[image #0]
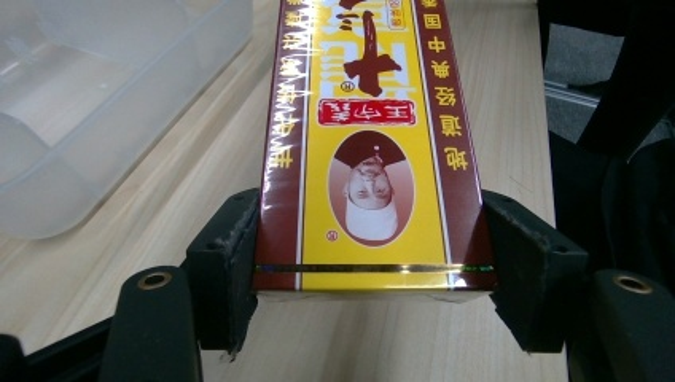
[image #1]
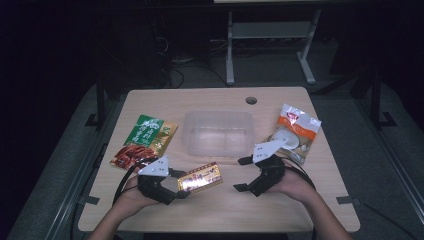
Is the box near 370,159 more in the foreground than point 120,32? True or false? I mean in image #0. true
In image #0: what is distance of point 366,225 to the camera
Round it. 8 cm
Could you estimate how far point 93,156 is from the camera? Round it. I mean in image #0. 16 cm
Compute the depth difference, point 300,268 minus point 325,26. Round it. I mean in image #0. -4 cm
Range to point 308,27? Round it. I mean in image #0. 12 cm
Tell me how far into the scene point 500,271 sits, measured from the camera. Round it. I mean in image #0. 8 cm
